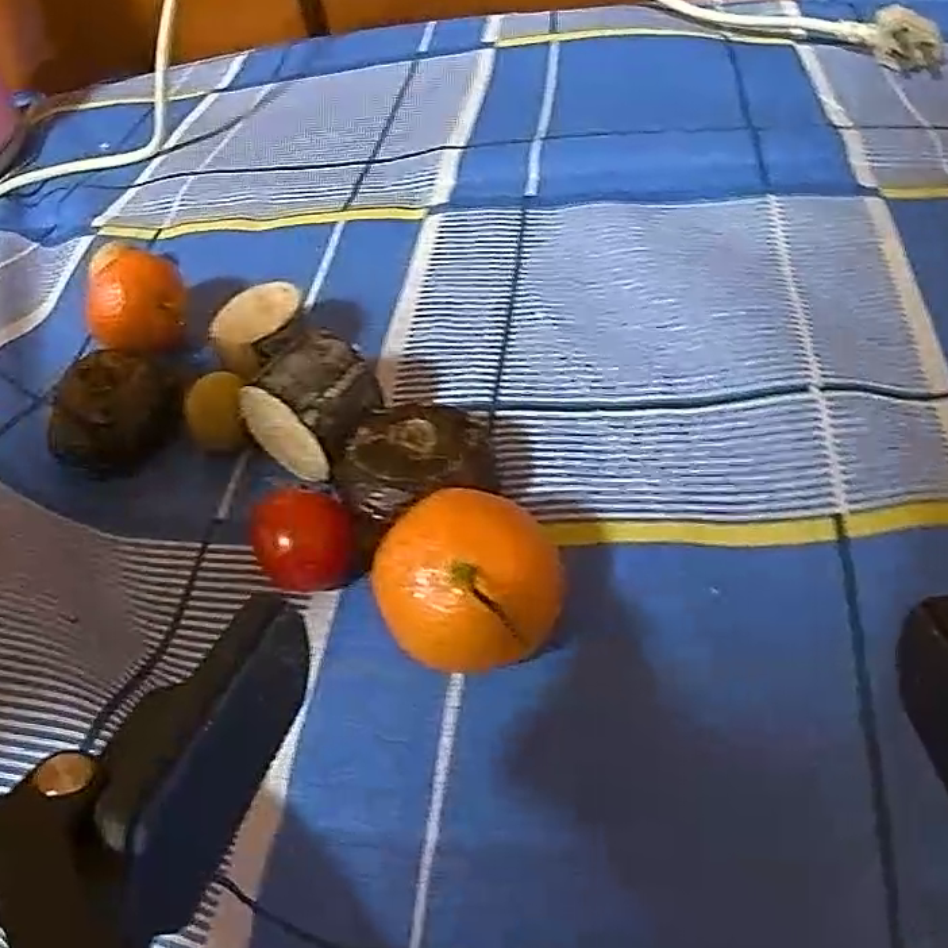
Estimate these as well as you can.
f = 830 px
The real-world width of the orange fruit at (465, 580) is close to 0.04 m.
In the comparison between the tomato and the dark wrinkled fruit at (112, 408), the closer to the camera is the tomato.
